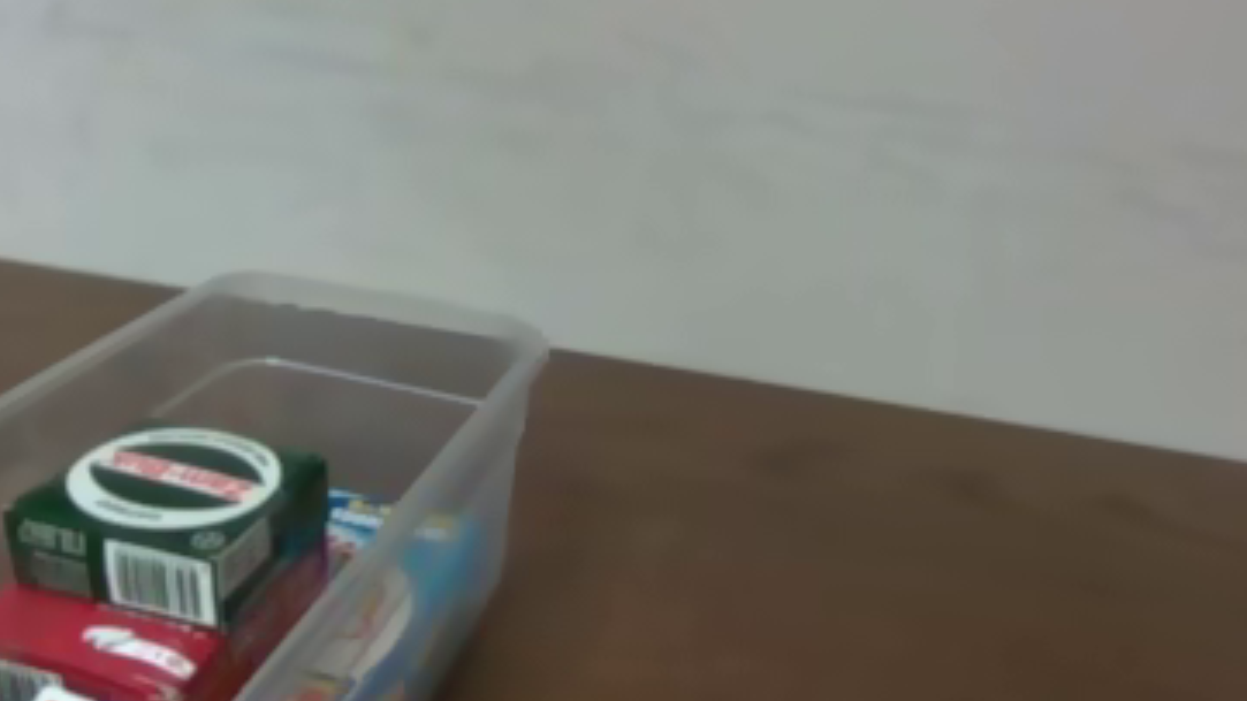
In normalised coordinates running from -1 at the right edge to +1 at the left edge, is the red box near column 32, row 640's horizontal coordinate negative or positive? positive
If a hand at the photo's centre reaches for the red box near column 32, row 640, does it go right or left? left
